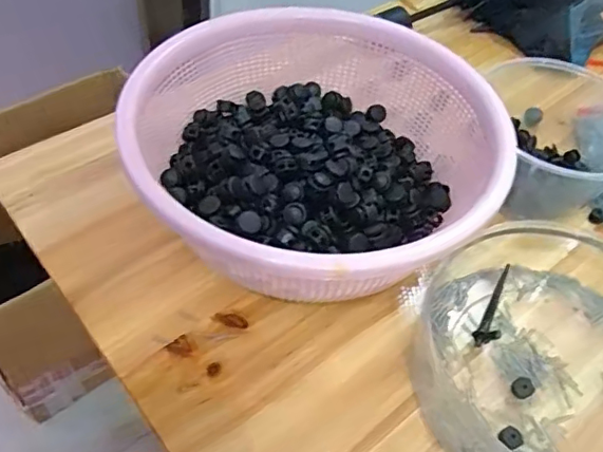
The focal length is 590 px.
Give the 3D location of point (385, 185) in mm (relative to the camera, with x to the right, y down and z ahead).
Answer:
(67, -32, 471)

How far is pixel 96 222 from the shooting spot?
48.1cm

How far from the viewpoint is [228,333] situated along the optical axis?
42.4cm

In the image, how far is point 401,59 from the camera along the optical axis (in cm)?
63.4

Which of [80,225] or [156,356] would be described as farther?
[80,225]

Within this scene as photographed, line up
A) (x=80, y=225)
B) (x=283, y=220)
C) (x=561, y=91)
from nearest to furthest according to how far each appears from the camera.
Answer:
(x=283, y=220), (x=80, y=225), (x=561, y=91)

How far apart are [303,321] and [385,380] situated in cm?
7.2

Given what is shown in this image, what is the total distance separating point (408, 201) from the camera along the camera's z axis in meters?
0.471

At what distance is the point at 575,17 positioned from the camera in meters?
0.658

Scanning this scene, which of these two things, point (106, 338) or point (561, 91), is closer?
point (106, 338)

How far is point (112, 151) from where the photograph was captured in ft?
1.740

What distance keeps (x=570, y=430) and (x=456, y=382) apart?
7.8cm

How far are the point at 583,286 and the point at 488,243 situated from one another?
0.263 ft

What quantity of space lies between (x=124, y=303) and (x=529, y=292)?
0.309 metres

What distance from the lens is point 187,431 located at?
1.229ft

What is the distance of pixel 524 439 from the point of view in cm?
37.5

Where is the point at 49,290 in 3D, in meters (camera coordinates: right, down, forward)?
(-0.371, 0.095, 0.868)

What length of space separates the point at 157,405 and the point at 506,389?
0.772 feet

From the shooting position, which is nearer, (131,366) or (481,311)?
(131,366)

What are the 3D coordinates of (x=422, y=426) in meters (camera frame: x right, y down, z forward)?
(0.080, 0.132, 0.389)

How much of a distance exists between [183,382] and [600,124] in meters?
0.452

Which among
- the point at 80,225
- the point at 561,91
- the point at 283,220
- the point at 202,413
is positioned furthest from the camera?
the point at 561,91

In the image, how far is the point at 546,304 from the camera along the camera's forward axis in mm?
456
